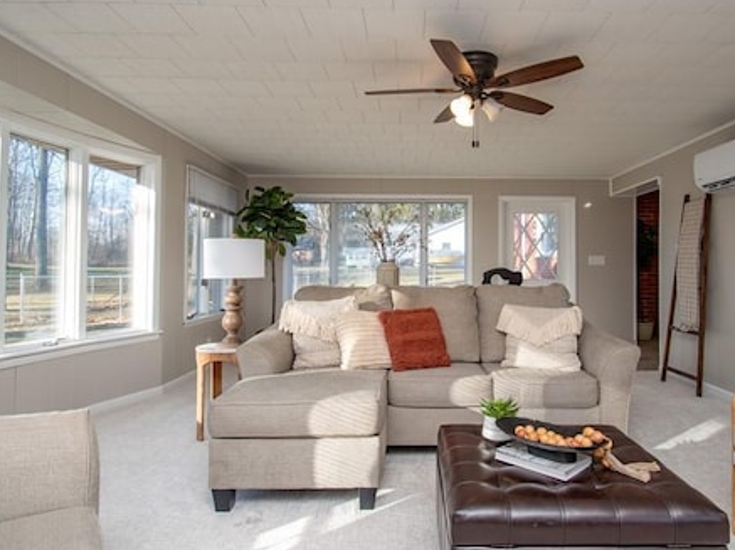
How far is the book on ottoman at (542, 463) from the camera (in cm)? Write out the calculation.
Opposite edges: (494, 453), (589, 468)
Physical span ≈ 33.8 cm
Span in the image = √((589 − 494)² + (468 − 453)²) = 96 px
Focal length ≈ 540 px
Depth = focal length × physical span / span in the image = 540 × 33.8 / 96 = 190.1 cm
